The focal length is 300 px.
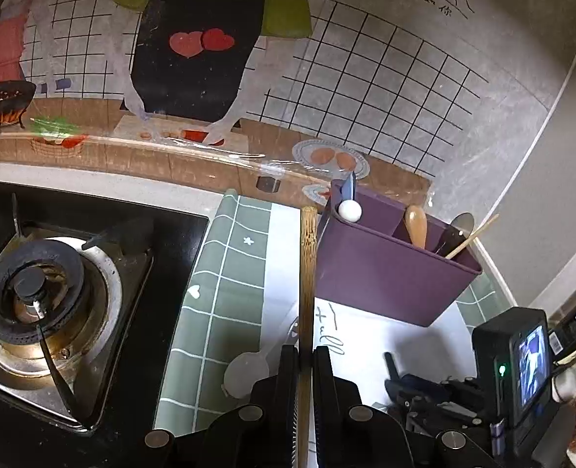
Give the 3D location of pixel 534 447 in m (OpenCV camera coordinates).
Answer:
(0.155, 0.127, 0.103)

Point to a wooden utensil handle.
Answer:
(308, 287)

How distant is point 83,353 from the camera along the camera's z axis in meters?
0.194

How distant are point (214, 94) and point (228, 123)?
0.157ft

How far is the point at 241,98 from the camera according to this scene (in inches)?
14.77

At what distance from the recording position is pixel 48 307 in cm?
19.1

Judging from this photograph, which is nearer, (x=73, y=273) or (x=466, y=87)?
(x=73, y=273)

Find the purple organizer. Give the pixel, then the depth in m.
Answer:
[395,277], 0.303 m

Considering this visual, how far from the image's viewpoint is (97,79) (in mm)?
336

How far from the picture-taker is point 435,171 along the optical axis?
1.421 feet

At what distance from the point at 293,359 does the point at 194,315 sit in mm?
191

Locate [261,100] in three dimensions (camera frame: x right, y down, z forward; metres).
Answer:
(-0.037, -0.180, 0.378)

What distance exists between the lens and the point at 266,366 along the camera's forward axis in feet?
0.818

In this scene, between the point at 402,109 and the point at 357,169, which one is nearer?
the point at 402,109

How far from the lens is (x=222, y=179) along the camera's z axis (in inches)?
17.13

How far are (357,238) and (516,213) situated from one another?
0.348 meters

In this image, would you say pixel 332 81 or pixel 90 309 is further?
pixel 332 81

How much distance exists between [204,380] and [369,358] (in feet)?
0.559

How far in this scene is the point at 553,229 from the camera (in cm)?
32.2
